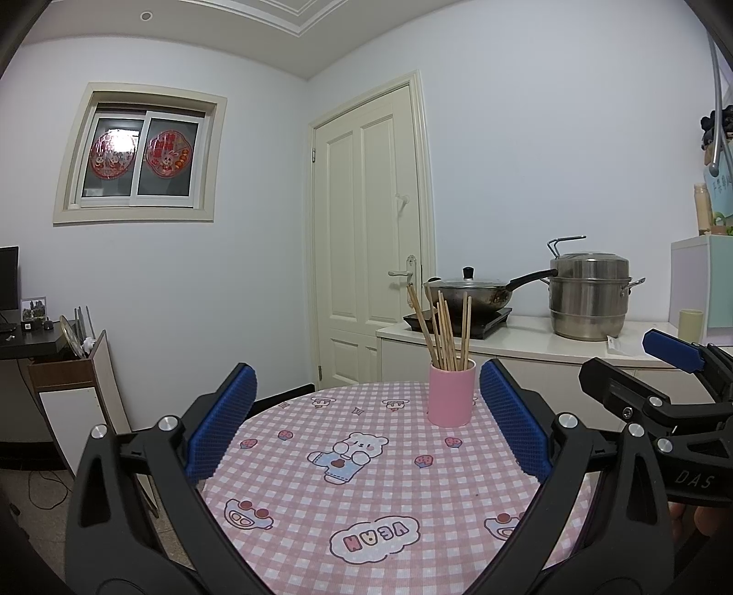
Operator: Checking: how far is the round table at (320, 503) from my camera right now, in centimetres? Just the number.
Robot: 25.6
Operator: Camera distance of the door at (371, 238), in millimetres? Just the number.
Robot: 1533
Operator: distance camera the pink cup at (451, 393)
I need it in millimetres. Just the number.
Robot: 420
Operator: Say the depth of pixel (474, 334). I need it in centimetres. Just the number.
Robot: 73.9
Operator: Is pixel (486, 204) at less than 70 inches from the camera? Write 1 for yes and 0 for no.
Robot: 1
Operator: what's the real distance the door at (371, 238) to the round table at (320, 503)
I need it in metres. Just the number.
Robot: 1.374
